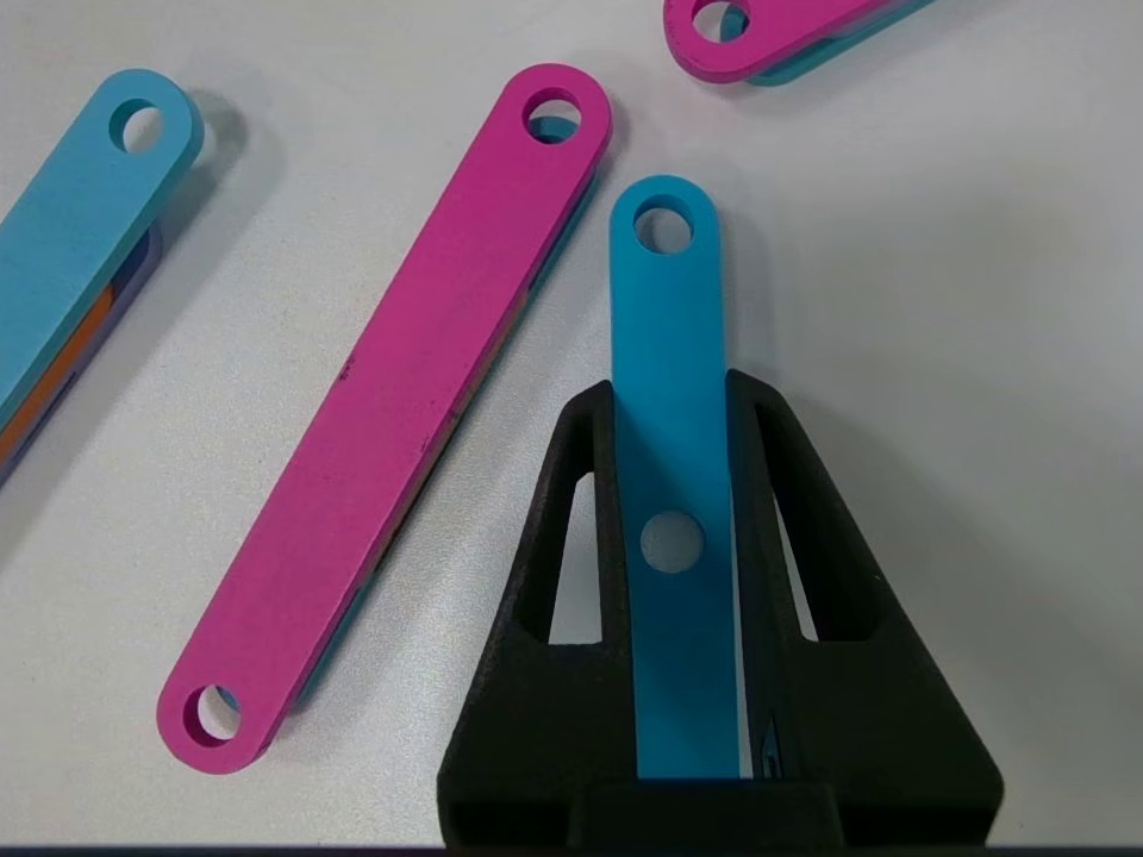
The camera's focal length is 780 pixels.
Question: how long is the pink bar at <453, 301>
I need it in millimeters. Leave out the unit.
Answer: 127

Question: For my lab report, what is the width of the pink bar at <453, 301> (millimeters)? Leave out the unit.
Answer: 21

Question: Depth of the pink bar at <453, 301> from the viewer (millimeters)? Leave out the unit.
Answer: 124

